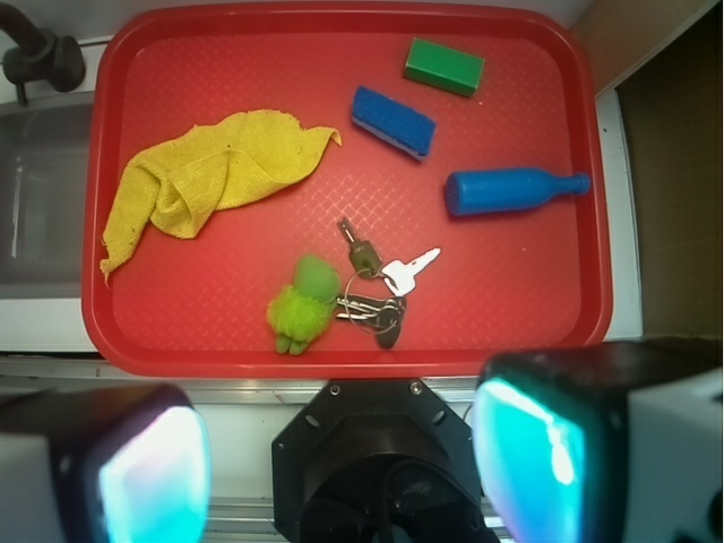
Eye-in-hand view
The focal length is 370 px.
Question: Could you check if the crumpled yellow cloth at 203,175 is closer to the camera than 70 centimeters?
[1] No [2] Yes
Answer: [2]

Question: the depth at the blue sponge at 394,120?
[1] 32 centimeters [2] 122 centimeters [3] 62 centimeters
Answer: [1]

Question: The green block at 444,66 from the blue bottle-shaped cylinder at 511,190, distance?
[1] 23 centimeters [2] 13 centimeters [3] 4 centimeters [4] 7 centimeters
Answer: [2]

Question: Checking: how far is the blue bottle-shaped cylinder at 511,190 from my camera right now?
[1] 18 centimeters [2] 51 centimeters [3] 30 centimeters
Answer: [3]

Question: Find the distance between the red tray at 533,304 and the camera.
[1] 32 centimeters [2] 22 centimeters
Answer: [1]

